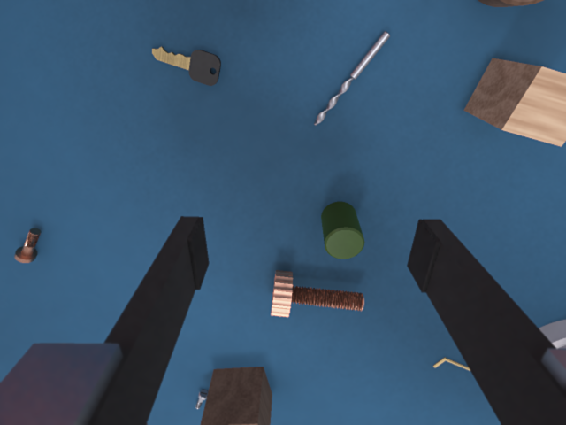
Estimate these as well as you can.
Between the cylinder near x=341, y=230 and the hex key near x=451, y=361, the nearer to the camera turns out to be the cylinder.
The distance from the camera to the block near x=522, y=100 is 15.4 centimetres.
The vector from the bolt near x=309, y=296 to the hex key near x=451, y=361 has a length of 19.8 centimetres.
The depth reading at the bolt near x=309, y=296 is 26.1 centimetres.
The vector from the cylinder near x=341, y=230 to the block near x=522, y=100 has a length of 11.8 centimetres.
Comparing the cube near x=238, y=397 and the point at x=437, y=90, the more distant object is the cube near x=238, y=397.
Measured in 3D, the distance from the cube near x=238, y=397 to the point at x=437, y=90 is 34.0 centimetres.
